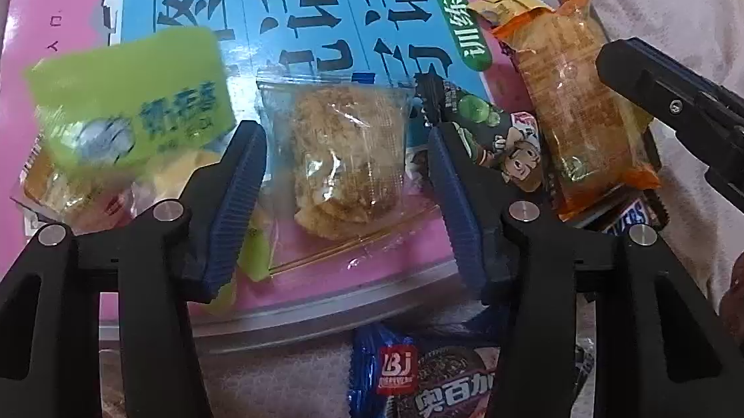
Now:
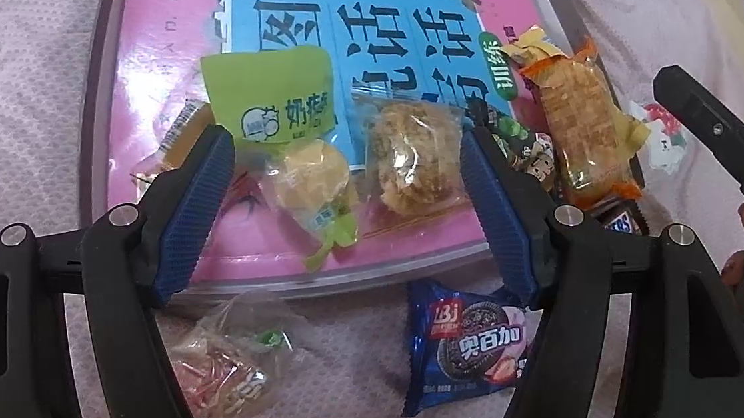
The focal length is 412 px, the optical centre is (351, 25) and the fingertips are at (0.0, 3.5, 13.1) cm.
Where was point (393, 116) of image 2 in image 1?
[307, 107]
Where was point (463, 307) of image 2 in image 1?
[418, 354]
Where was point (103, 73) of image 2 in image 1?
out of view
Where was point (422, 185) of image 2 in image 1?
[347, 199]
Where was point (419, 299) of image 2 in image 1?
[364, 342]
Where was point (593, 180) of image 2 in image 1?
[594, 169]
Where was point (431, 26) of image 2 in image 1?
out of view
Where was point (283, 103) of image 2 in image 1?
[137, 108]
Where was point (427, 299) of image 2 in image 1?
[374, 343]
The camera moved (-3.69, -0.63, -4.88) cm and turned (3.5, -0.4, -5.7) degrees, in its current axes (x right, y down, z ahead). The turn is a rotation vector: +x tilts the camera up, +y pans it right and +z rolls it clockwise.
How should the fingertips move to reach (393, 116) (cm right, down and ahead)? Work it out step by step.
In image 1: (307, 107)
Lens distortion: small
With the camera's turn undone = (307, 107) rotated by (-3.5, 0.4, 5.7) degrees = (300, 129)
Parallax in x = 300 − 393 = -93 px
Pixels from centre = 300 − 351 = -51 px
Depth = (focal length × move right − pixels from centre × move ahead) ÷ parallax = (412 × (-3.69) − (-51) × (-4.88)) ÷ (-93) = (-1520.28 − 248.88) ÷ (-93) = -1769.16 ÷ (-93) = 19.0 cm
Right of the camera = (x − centre x) × depth ÷ focal length = (393 − 351) × 19.0 ÷ 412 = 1.9 cm
Down from the camera = (y − centre y) × depth ÷ focal length = (116 − 25) × 19.0 ÷ 412 = 4.2 cm
Offset = (right, down, depth) − fingertips = (1.9, 4.2, 19.0) − (0.0, 3.5, 13.1) = (1.9, 0.7, 5.9) cm
Between the fingers? no
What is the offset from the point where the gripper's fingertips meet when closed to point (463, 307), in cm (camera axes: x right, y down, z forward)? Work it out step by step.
In image 1: (418, 354)
Lens distortion: too large to triangulate
Estimated depth ≈ 14.4 cm
Right of the camera ≈ 4.9 cm
Down from the camera ≈ 12.3 cm
Offset = (right, down, depth) − fingertips = (4.9, 12.3, 14.4) − (0.0, 3.5, 13.1) = (4.9, 8.8, 1.3) cm
Between the fingers? no
